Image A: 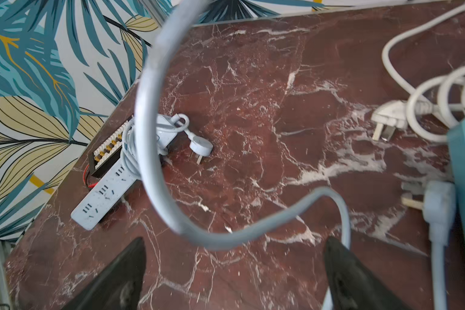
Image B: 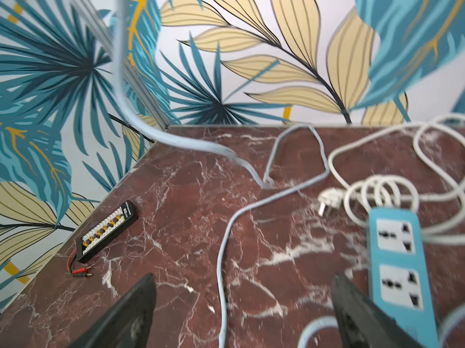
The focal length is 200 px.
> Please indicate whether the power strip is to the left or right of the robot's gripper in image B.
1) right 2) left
1
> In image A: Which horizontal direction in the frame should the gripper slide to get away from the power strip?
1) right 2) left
1
